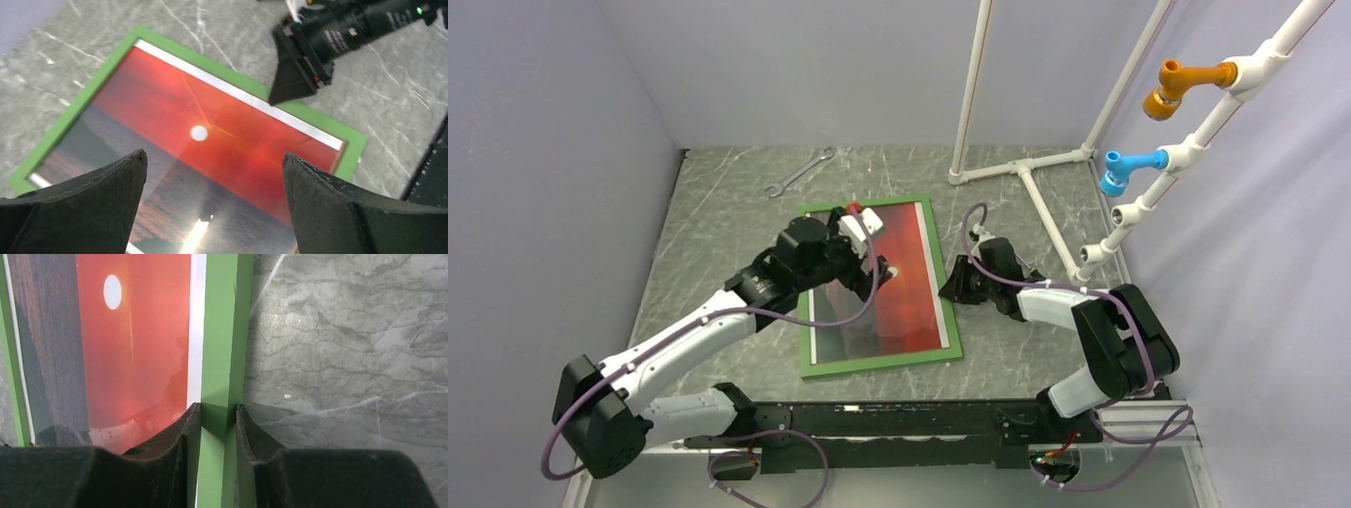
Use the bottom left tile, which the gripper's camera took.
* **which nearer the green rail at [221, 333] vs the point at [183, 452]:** The point at [183, 452].
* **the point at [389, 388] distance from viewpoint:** 4 in.
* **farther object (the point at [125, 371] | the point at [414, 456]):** The point at [125, 371].
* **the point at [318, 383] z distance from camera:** 5 in.
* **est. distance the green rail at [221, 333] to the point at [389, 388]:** 4 in.
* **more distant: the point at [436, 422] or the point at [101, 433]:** The point at [101, 433].
